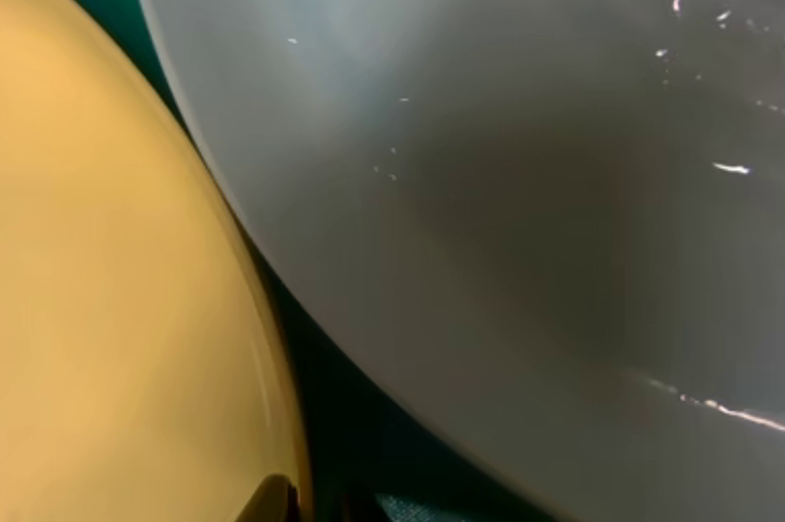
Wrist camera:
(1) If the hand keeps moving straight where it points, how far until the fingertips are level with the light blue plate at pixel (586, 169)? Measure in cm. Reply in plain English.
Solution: Along the tool axis, the light blue plate at pixel (586, 169) sits beyond the tool tip by 1.0 centimetres.
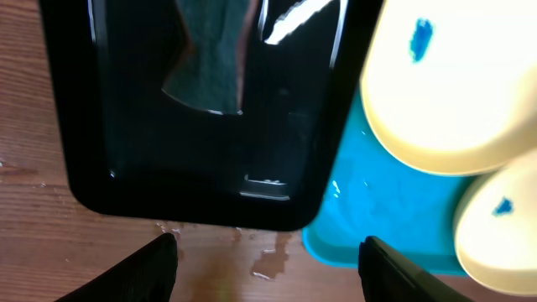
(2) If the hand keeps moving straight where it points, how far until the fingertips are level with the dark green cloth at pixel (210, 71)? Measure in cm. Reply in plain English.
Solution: Along the tool axis, the dark green cloth at pixel (210, 71) sits beyond the tool tip by 11.2 centimetres.
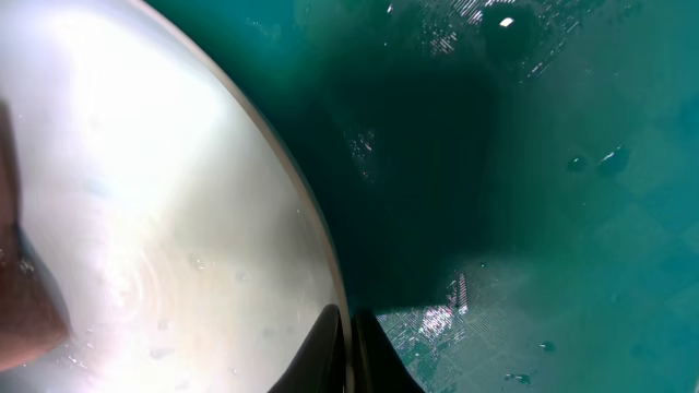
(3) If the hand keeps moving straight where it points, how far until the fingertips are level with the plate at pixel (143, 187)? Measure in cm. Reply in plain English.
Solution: Along the tool axis, the plate at pixel (143, 187) sits beyond the tool tip by 2.1 centimetres.
